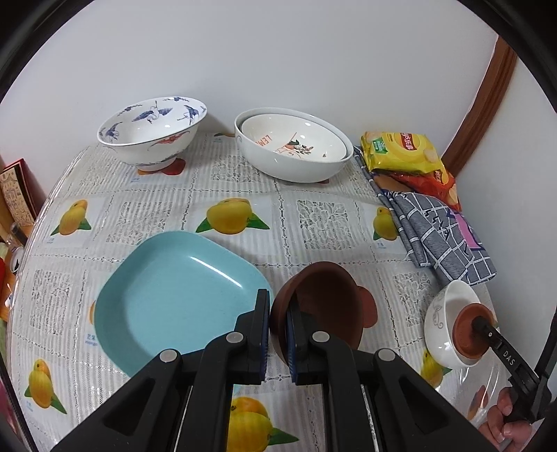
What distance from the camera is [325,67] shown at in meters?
0.301

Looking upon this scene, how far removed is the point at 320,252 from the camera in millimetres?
260

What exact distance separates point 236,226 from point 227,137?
0.759 ft

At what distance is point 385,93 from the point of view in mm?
342

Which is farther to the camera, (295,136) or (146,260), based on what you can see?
(295,136)

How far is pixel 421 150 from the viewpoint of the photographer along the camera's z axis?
336mm

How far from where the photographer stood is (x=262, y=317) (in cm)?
8.9

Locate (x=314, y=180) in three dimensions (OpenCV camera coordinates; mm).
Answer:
(58, -90, 304)

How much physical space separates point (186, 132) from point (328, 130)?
0.255 metres

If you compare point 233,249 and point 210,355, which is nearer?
point 210,355

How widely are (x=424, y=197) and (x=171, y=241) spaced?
415 mm

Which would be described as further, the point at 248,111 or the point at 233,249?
the point at 248,111

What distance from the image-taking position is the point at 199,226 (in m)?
0.237

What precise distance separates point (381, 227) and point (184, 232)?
28.6 cm

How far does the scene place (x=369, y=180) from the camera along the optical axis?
0.384m

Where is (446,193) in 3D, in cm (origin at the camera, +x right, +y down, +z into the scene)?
(38.6, -11.0, 35.9)

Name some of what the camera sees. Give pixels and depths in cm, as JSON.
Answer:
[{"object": "desk", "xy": [244, 174], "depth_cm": 31.8}, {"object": "blue plate", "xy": [167, 299], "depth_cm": 17.5}, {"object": "dark brown bowl", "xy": [322, 306], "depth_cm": 13.0}]

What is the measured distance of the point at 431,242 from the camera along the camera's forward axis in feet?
0.837
